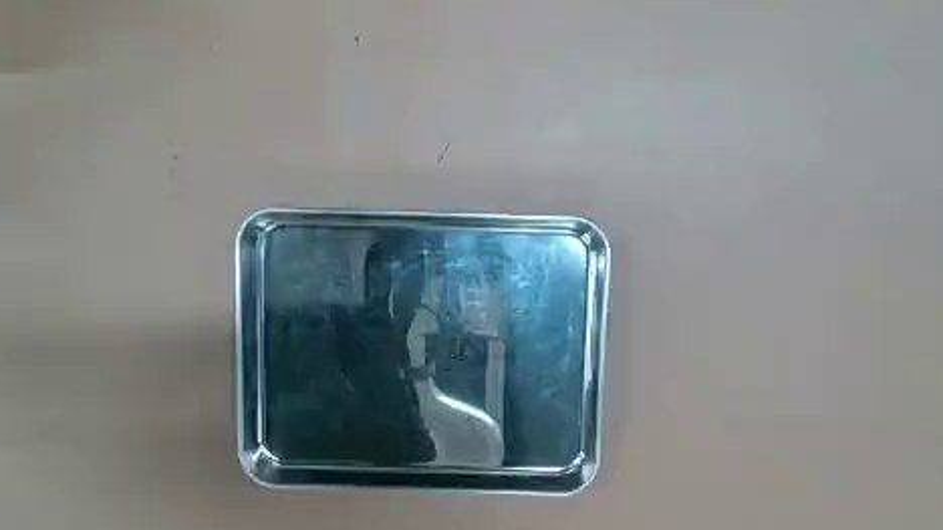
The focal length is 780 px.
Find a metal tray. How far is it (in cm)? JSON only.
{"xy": [424, 349], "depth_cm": 57.5}
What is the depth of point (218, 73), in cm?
55.4
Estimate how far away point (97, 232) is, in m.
0.568
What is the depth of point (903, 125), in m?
0.557
